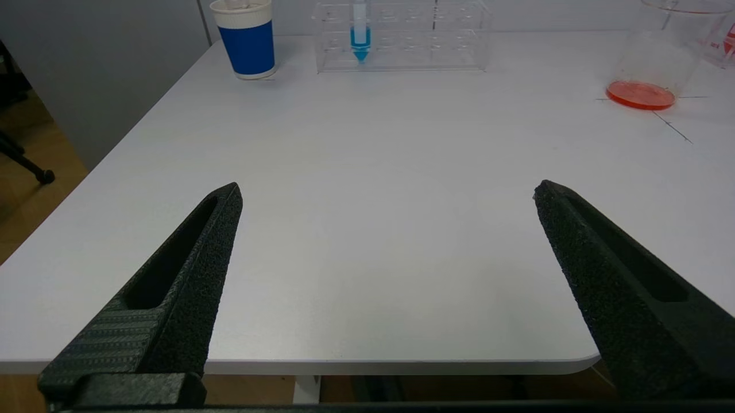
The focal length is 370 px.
How far away does the surface at [373, 63] sit from the point where this was shot in cm? Leave out the unit. 54.2
distance from camera to the surface at [73, 197] in cm? Leave out the unit. 33.7
How far away from the viewer does the blue tube near [360, 39] sit in cm? Leave out the unit. 52.1
The surface at [585, 32] — depth in cm? Leave out the unit. 62.5
The surface at [506, 38] — depth in cm? Leave out the unit. 60.8
Compare the depth of the surface at [571, 177] and the surface at [22, 142]; which is closer to the camera? surface at [571, 177]
Give an estimate of the distance between the surface at [73, 197] and the blue tube near [360, 39]. Give it in cm. Leave out the unit. 39.2
Need depth of the surface at [356, 232] from the camera. Give it in cm. Leave out the unit. 29.4
